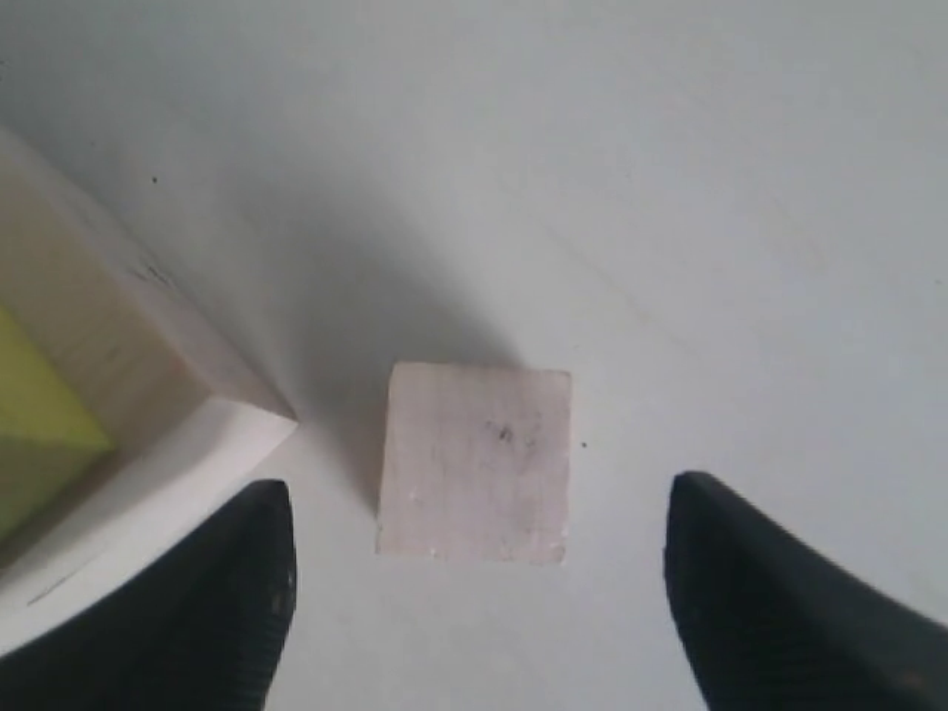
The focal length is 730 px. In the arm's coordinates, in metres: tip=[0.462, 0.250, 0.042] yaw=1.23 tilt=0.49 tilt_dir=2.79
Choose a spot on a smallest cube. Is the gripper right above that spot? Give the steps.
Smallest cube: at (476, 462)
Spot straight below the gripper: (476, 512)
Gap right in the image ≈ 0.001 m
Gap up in the image ≈ 0.010 m
Image right, in the arm's axes = (cos(yaw), sin(yaw)) = (cos(1.23), sin(1.23)) = (0.334, 0.942)
Image up, in the arm's axes = (-sin(yaw), cos(yaw)) = (-0.942, 0.334)
Move = gap right × image right + gap up × image up = 0.001 × (0.334, 0.942) + 0.010 × (-0.942, 0.334) = (-0.009, 0.004) m
Goal = tip + move = (0.462, 0.250) + (-0.009, 0.004) = (0.453, 0.254) m
Length of the move = √((-0.009)² + 0.004²) = 0.010 m
Lined up (within 0.02 m)? 0.010 < 0.02, so yes
